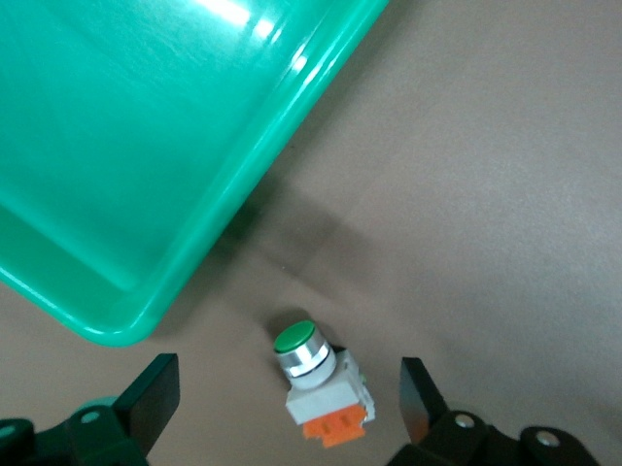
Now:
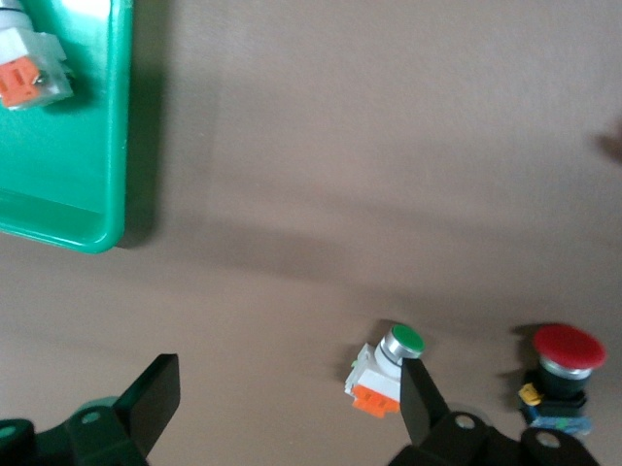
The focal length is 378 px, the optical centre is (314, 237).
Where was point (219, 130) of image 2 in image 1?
[303, 275]
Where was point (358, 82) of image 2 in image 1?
[470, 298]
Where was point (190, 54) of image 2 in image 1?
[314, 193]
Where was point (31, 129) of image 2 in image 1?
[83, 174]
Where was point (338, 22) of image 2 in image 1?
[481, 239]
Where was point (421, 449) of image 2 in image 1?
on the gripper
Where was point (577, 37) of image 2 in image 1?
out of view
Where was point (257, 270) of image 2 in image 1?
[268, 415]
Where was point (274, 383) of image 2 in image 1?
out of view
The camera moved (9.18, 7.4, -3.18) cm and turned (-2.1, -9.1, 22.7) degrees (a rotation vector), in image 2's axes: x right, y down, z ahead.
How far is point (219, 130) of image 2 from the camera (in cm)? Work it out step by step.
Same point in image 1: (303, 275)
Lens distortion: small
Corrected for the turn = (303, 275) rotated by (2.1, 9.1, -22.7) degrees = (375, 251)
Disparity in x = 375 − 219 = 156 px
Pixels from centre = 375 − 314 = 61 px
Depth = (focal length × move right − pixels from centre × move ahead) / disparity = (378 × 9.18 − 61 × (-3.18)) / 156 = (3470.04 − (-193.98)) / 156 = 3664.02 / 156 = 23.5 cm
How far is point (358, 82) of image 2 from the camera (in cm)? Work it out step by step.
Same point in image 1: (470, 298)
Lens distortion: small
Corrected for the turn = (470, 298) rotated by (2.1, 9.1, -22.7) degrees = (554, 206)
Disparity in x = 554 − 358 = 196 px
Pixels from centre = 554 − 314 = 240 px
Depth = (focal length × move right − pixels from centre × move ahead) / disparity = (378 × 9.18 − 240 × (-3.18)) / 196 = (3470.04 − (-763.2)) / 196 = 4233.24 / 196 = 21.6 cm
